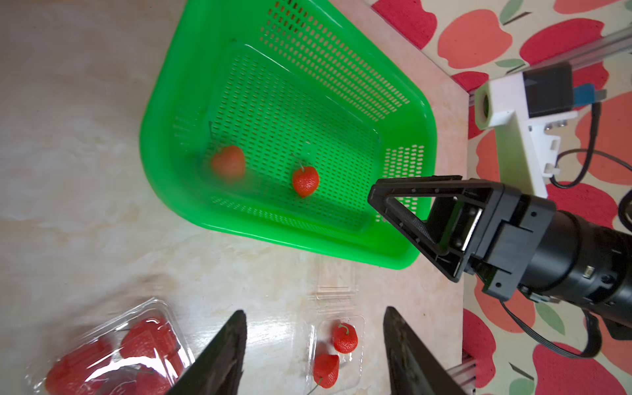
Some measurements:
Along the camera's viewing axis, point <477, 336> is 0.61 m out.
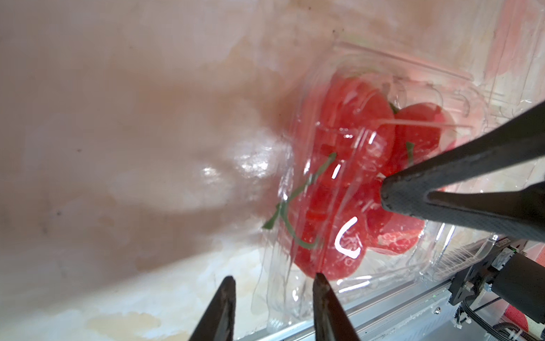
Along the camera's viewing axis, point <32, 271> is 0.08 m out.
